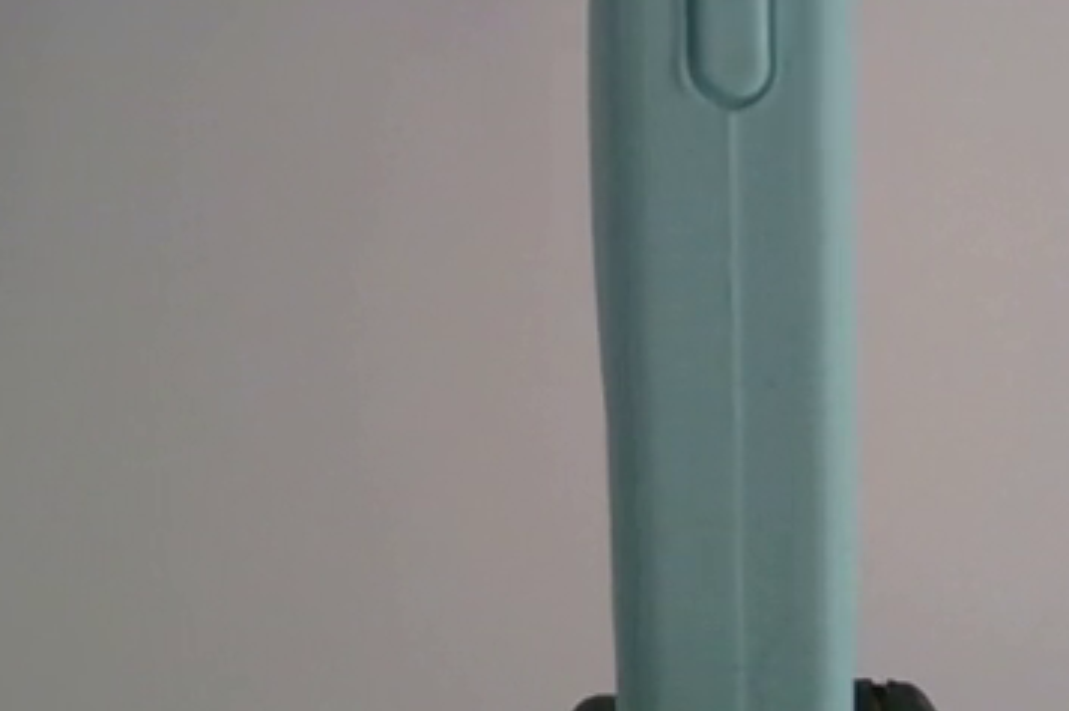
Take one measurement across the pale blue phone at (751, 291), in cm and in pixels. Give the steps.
Actual span ≈ 1.2 cm
Edge pixels: (598, 293), (851, 290)
Span in the image = √((851 − 598)² + (293 − 290)²) = 253 px
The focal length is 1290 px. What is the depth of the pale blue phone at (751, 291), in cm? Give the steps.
Distance = focal length × actual span / span in the image = 1290 × 1.2 / 253 = 6.1 cm
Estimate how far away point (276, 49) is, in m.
0.487
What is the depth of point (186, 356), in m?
0.483
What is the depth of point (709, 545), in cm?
6.3
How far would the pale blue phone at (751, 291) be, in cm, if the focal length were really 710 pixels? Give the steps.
Distance = focal length × actual span / span in the image = 710 × 1.2 / 253 = 3.4 cm
